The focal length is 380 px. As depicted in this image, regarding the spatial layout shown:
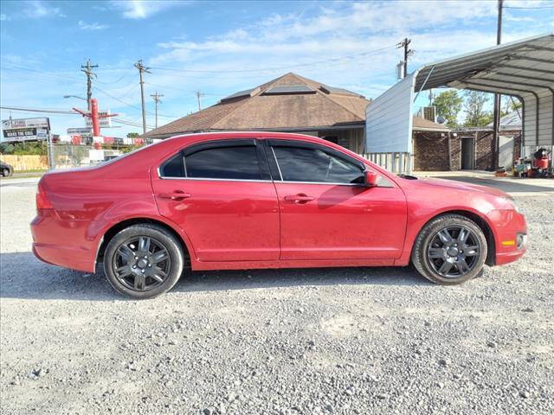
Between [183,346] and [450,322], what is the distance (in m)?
2.12

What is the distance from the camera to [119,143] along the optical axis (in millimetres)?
54438

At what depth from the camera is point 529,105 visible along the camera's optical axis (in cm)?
1945

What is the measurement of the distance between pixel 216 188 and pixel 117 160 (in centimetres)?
109

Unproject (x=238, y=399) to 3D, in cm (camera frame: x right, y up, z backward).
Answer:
(-22, -112, -220)

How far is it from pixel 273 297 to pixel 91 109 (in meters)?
49.9

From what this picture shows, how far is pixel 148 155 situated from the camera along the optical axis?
12.4 ft

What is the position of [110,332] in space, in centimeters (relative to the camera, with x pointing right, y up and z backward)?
(-136, -102, -307)

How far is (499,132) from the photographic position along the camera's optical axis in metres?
24.7

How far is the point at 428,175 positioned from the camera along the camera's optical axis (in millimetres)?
19672

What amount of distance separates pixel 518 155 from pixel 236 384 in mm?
28152

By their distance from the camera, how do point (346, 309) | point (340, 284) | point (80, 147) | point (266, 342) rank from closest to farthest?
1. point (266, 342)
2. point (346, 309)
3. point (340, 284)
4. point (80, 147)

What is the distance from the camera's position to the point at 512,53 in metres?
12.5

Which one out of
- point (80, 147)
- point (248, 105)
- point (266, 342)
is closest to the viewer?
point (266, 342)

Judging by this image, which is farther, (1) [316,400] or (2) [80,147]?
(2) [80,147]

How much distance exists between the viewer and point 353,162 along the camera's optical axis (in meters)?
3.87

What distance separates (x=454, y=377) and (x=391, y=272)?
1983 mm

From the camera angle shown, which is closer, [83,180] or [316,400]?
[316,400]

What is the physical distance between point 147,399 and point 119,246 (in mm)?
1760

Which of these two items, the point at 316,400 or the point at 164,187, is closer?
the point at 316,400

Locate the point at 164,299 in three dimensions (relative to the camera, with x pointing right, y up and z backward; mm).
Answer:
(-1106, -909, -3719)

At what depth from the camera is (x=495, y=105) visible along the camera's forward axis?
21469 millimetres

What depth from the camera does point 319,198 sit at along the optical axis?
3.71m
